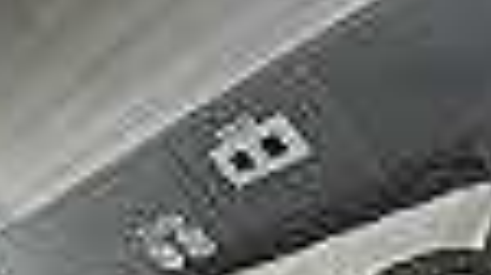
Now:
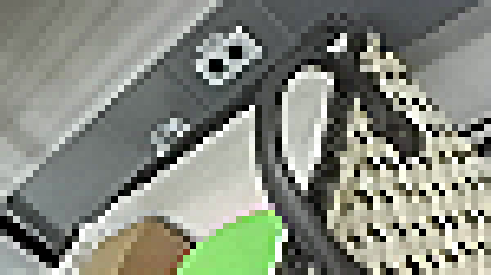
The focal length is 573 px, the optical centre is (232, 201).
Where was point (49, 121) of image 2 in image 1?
[14, 183]
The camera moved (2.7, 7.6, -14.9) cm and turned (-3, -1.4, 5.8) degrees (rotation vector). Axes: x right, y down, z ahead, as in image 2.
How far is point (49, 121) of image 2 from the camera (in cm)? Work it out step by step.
Same point in image 1: (14, 183)
Lens distortion: small
With the camera's turn undone = (14, 183) rotated by (3, 1.4, -5.8) degrees = (27, 175)
Disparity in y = 175 - 121 = 54 px
Pixels from centre = 175 - 201 = -26 px
Depth = (focal length * move down - pixels from centre * move ahead) / disparity = (573 * 7.6 - (-26) * (-14.9)) / 54 = (4354.8 - 387.4) / 54 = 3967.4 / 54 = 73.5 cm
